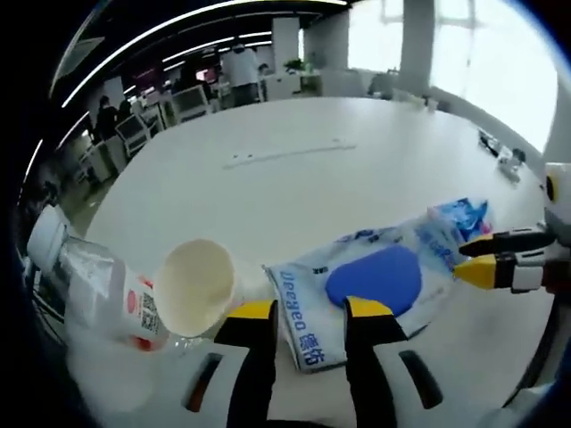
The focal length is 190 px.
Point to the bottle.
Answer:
(93, 285)

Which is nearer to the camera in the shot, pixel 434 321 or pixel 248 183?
pixel 434 321

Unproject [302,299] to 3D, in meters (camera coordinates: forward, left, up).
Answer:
(0.164, 0.001, -0.072)

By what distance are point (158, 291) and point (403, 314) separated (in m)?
0.210

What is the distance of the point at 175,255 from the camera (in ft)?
0.388

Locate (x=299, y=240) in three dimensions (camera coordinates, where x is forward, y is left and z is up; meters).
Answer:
(0.226, 0.006, -0.024)

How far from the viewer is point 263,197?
280mm

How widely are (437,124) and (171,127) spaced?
1263 millimetres

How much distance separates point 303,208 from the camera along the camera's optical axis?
10.35 inches

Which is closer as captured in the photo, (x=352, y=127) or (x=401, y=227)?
(x=401, y=227)

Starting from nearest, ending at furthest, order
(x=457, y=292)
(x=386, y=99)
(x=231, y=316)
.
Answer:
(x=231, y=316)
(x=457, y=292)
(x=386, y=99)

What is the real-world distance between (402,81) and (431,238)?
2331 millimetres

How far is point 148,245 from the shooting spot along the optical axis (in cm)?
21.8

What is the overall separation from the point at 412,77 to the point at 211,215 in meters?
2.576

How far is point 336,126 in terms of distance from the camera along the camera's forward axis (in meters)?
0.490

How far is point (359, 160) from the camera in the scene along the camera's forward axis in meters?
0.350

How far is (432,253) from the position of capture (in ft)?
0.620

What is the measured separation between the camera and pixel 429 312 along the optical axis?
0.470 ft
